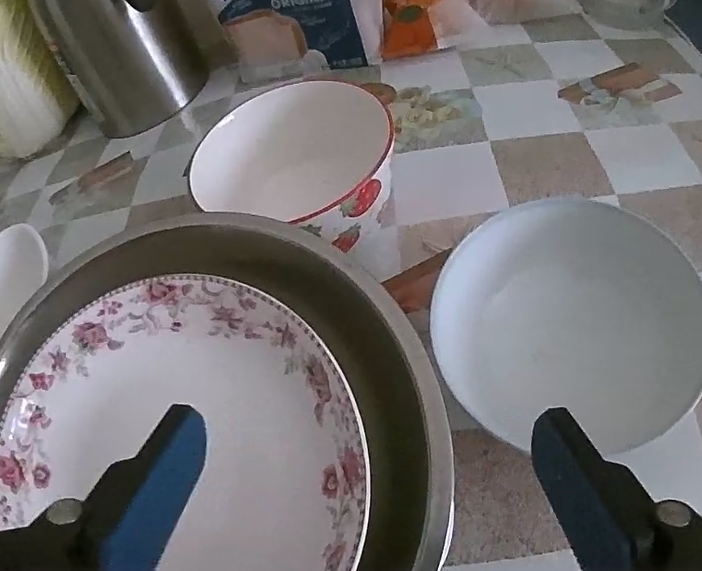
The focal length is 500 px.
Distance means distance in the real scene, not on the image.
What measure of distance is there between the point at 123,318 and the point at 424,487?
0.158 m

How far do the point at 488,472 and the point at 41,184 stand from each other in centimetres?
46.3

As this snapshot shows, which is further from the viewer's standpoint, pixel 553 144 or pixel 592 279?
pixel 553 144

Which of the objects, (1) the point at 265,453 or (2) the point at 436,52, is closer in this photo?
(1) the point at 265,453

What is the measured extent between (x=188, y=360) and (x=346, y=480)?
0.316ft

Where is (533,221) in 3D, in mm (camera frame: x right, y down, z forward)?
(80, -28, 205)

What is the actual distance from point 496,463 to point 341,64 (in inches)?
13.00

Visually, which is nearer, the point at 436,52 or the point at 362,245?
the point at 362,245

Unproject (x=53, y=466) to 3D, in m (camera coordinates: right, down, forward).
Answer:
(-0.145, 0.088, 0.198)

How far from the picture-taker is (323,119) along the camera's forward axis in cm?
28.3

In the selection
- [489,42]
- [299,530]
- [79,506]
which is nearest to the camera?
[79,506]

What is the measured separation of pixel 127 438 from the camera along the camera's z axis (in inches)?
8.20

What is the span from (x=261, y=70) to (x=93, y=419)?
0.314m

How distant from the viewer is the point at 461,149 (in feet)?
1.007

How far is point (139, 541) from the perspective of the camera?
0.241ft

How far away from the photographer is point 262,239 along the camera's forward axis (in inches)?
8.60

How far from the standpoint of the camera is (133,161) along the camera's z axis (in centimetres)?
39.0

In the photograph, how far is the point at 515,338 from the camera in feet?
0.684

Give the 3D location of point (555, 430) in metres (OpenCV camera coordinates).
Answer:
(0.042, 0.030, 0.093)

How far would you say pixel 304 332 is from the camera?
190mm

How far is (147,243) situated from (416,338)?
0.468ft

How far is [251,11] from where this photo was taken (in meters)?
0.345

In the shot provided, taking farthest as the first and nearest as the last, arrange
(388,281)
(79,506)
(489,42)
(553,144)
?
(489,42)
(553,144)
(388,281)
(79,506)
